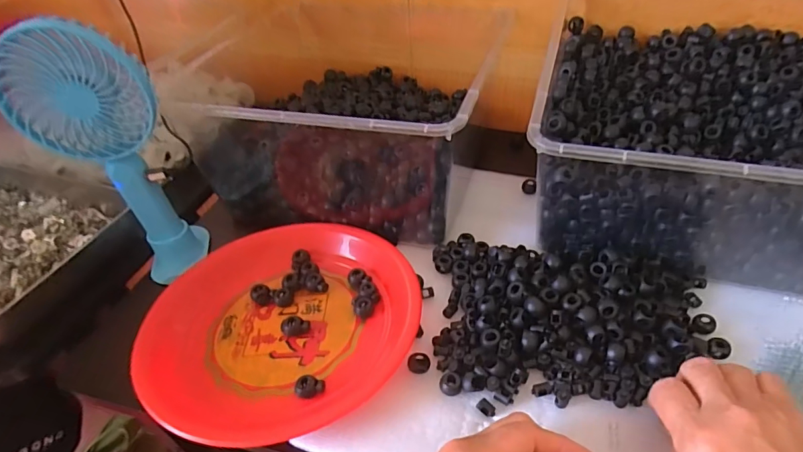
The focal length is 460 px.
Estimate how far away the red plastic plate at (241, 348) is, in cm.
40.1
